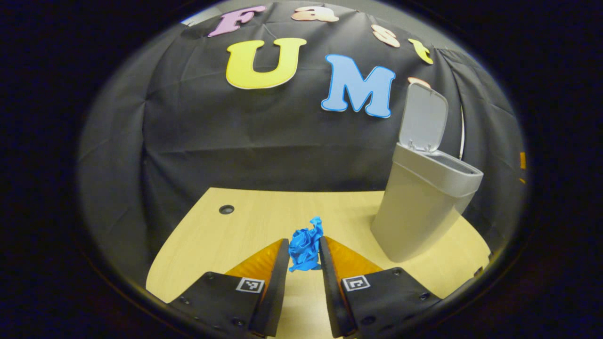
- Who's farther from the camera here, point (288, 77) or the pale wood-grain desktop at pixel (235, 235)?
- Point (288, 77) is more distant.
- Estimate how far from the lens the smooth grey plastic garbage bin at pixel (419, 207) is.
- The smooth grey plastic garbage bin at pixel (419, 207) sits about 223 mm away.
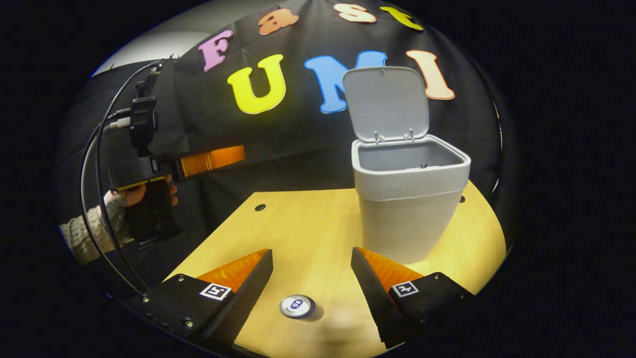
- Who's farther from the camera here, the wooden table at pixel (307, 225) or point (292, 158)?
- Point (292, 158) is more distant.
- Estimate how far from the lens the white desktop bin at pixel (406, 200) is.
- The white desktop bin at pixel (406, 200) sits about 203 mm away.
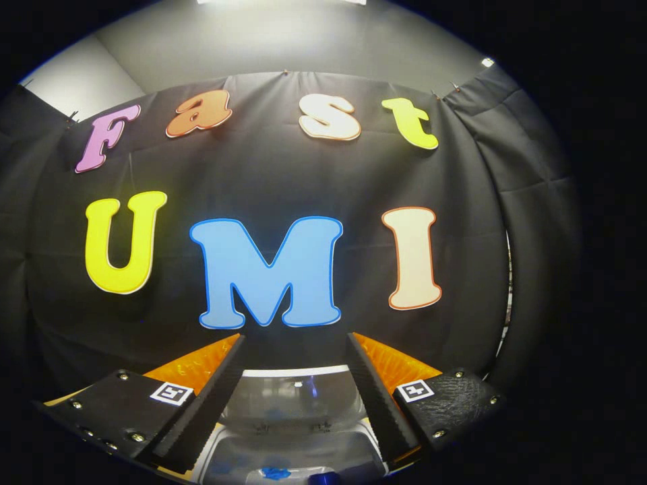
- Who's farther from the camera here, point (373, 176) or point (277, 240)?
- Point (373, 176) is more distant.
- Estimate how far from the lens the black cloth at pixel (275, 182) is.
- The black cloth at pixel (275, 182) sits about 514 mm away.
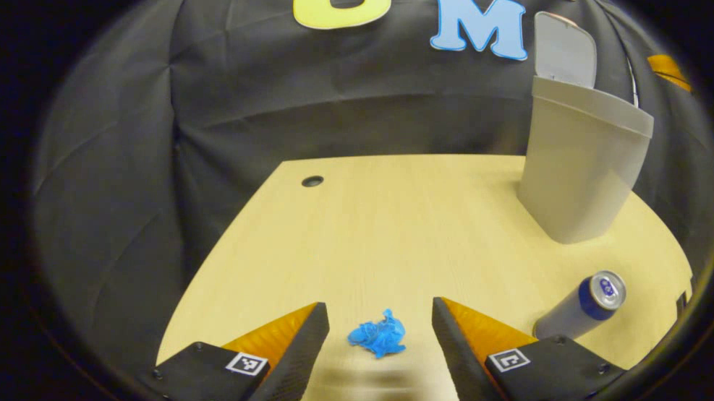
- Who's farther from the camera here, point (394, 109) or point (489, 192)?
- Point (394, 109) is more distant.
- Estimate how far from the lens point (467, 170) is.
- Point (467, 170) sits about 545 mm away.
